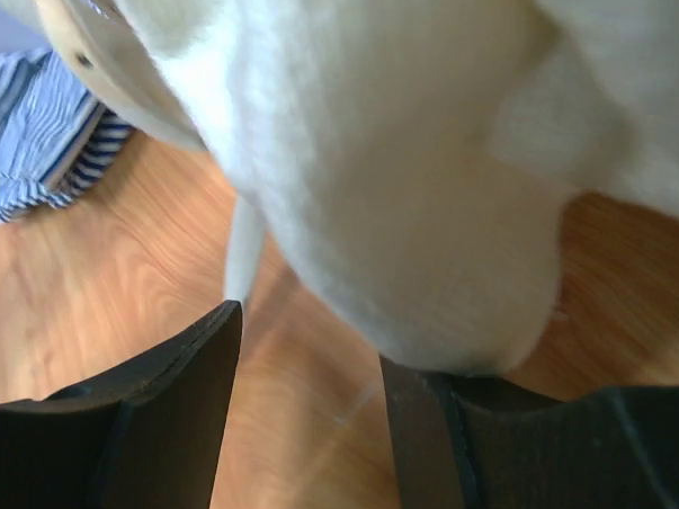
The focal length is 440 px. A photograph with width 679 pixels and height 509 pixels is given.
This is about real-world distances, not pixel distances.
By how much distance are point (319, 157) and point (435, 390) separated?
0.045m

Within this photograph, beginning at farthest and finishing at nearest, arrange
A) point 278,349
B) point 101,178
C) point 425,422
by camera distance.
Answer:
point 101,178 > point 278,349 > point 425,422

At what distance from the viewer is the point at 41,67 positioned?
0.355 m

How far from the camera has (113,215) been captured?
0.935ft

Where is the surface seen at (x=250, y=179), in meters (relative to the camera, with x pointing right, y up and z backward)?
(-0.016, 0.013, -0.079)

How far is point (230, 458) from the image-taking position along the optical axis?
0.535 feet

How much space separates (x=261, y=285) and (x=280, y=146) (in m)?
0.127

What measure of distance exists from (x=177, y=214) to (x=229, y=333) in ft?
0.460

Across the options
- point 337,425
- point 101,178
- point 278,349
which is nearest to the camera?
point 337,425

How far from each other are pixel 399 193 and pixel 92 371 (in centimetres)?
22.0

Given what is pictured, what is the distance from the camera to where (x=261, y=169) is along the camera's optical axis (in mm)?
74

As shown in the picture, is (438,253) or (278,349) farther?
(278,349)

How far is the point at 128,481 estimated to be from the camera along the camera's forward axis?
6.5 centimetres

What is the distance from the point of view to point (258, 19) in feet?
0.214

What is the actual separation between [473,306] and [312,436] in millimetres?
86

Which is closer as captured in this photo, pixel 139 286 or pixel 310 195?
pixel 310 195

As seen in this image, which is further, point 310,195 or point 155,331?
point 155,331

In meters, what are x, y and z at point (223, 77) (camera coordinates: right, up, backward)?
(-0.020, 0.030, -0.074)

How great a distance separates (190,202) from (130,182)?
0.076 m

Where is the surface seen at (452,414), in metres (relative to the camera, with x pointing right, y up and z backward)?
(0.017, -0.025, -0.067)

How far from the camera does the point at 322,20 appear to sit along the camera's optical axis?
0.062 m

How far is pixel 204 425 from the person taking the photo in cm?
10.4

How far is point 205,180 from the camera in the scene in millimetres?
246
